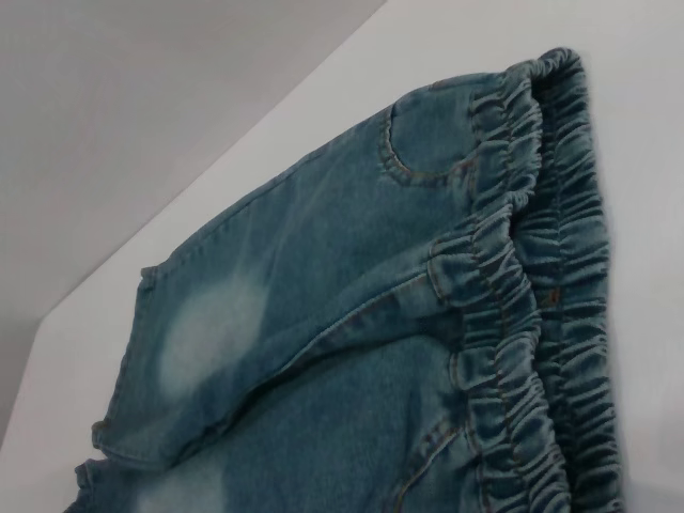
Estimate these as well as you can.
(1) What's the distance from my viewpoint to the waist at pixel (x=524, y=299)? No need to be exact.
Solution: 27 cm
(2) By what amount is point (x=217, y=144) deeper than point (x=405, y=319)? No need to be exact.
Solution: 32 cm
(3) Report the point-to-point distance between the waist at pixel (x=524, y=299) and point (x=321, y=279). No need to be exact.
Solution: 16 cm
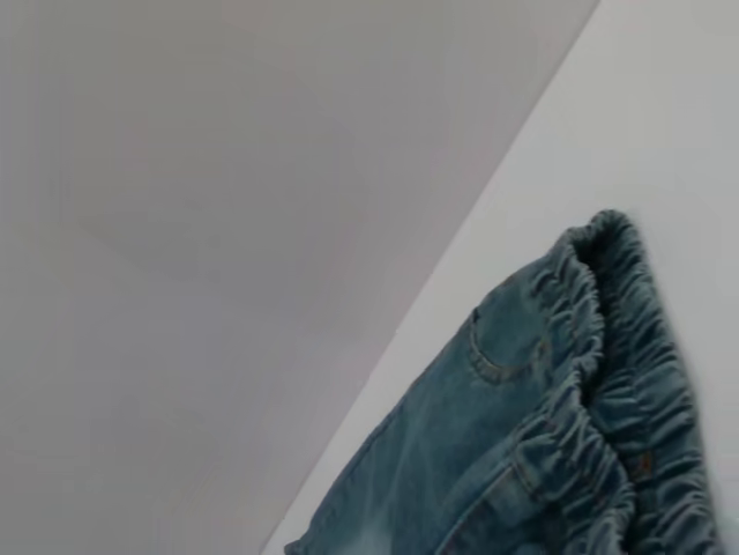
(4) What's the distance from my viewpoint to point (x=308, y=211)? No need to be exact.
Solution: 54 cm
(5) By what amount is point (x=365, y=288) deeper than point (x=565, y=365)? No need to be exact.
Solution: 29 cm
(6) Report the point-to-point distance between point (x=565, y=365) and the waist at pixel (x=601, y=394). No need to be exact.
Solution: 2 cm
